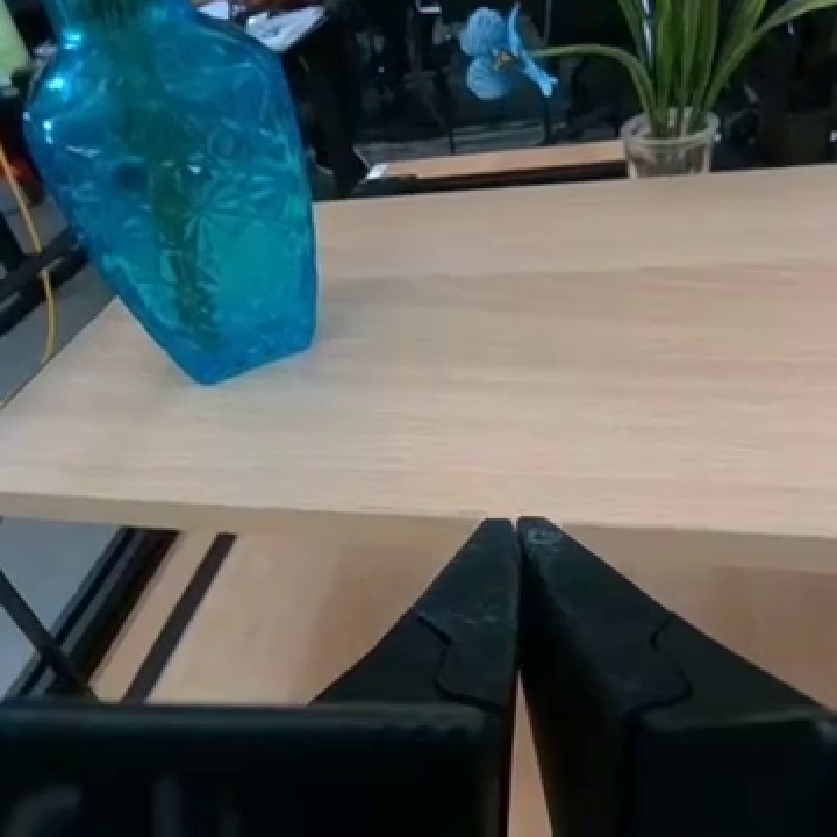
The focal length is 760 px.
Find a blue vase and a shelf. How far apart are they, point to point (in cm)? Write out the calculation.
Blue vase: at (180, 198), depth ≈ 20.6 cm
Shelf: at (717, 349), depth ≈ 21.5 cm
Gap in the image plane ≈ 15.6 cm
Depth gap = 21.5 − 20.6 = 0.9 cm
Distance = √(gap in the image plane² + depth gap²) = √(15.6² + 0.9²) = 15.6 cm
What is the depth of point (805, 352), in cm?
20.7
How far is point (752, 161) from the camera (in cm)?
58.4
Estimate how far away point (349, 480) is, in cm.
20.0
